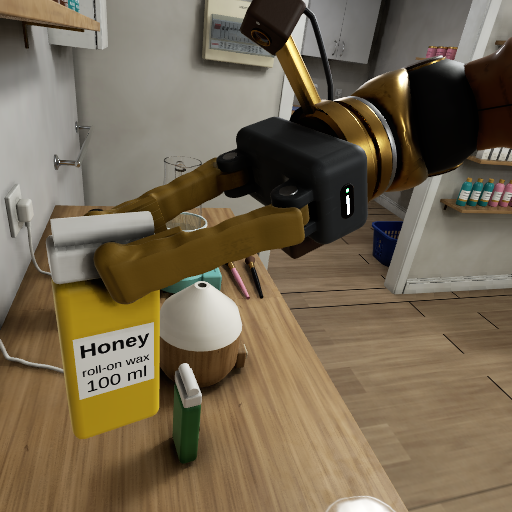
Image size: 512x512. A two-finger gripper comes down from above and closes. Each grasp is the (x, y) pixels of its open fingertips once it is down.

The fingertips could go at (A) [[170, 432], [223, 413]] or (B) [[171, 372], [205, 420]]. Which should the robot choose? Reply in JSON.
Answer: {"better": "B", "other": "misses"}

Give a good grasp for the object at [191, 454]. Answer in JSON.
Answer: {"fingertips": [[160, 404], [210, 389]]}

